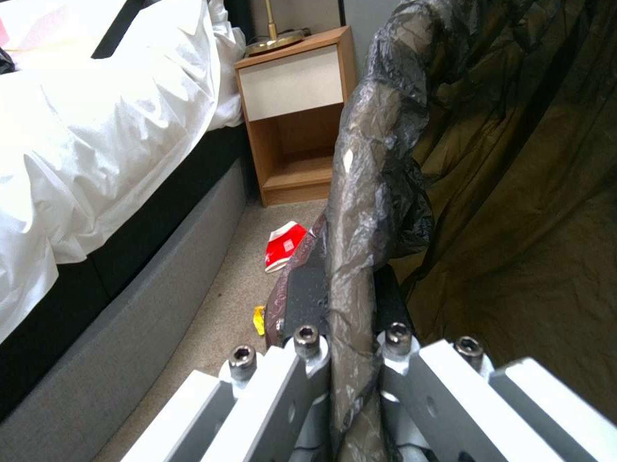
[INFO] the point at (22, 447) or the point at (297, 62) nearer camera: the point at (22, 447)
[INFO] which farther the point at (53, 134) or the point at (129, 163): the point at (129, 163)
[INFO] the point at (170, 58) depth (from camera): 83.2 centimetres
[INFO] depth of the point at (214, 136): 115.8 centimetres
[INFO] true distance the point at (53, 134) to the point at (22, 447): 41.7 centimetres
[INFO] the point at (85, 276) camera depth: 68.9 centimetres
